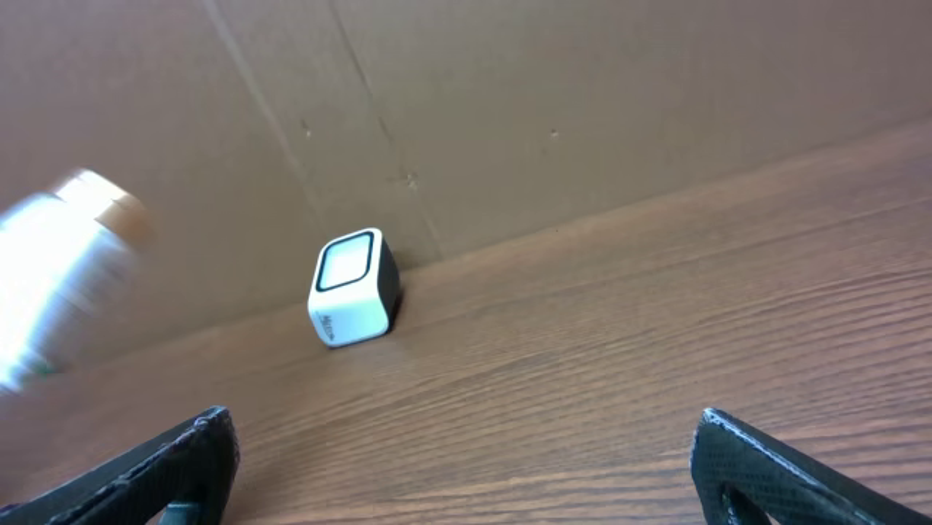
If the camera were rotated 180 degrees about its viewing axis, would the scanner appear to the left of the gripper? no
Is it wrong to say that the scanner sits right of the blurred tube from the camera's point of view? no
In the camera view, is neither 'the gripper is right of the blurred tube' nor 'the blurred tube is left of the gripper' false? yes
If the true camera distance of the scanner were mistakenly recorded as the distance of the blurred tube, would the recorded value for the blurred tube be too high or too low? too high
